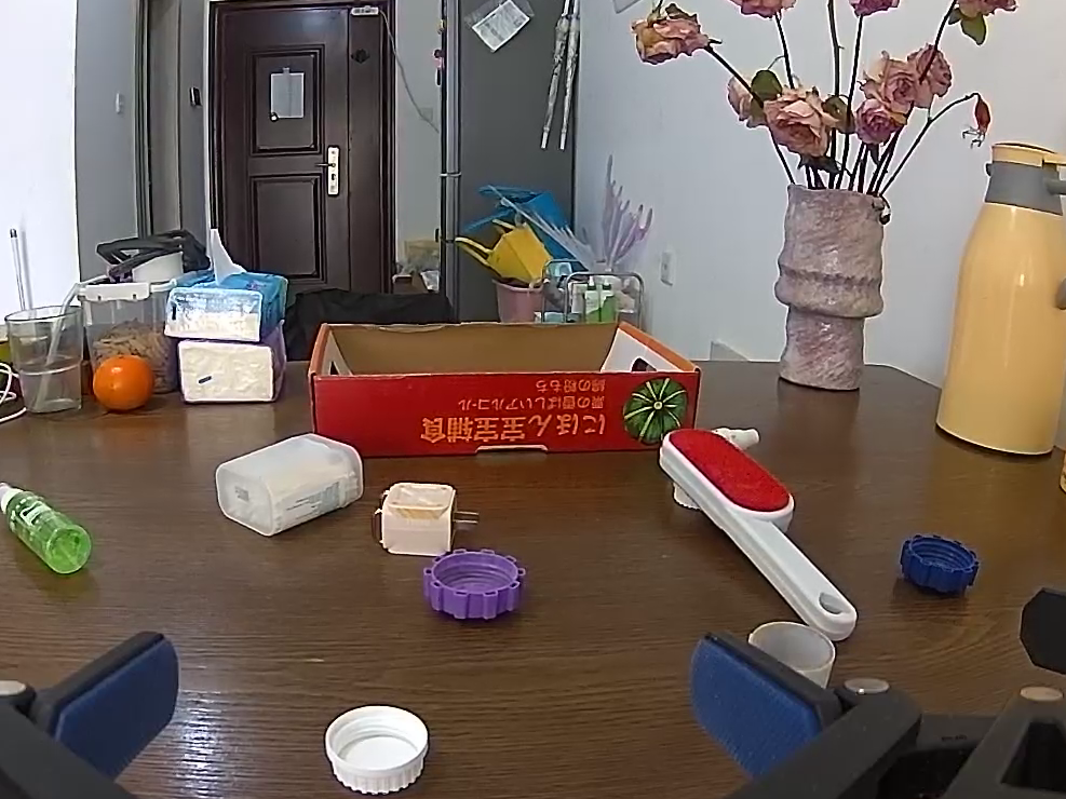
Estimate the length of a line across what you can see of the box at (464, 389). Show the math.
Real span ≈ 32.7 cm
Endpoints: (310, 391), (698, 386)
Span in pixels = sqrt((698 - 310)^2 + (391 - 386)^2) = 388 px
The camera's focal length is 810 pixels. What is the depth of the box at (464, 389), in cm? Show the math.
Distance = focal length * real span / span in pixels = 810 * 32.7 / 388 = 68.3 cm
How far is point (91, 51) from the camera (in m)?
2.764
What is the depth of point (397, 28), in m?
4.623
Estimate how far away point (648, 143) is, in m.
2.359
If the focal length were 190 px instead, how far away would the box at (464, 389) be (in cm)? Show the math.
Distance = focal length * real span / span in pixels = 190 * 32.7 / 388 = 16.0 cm
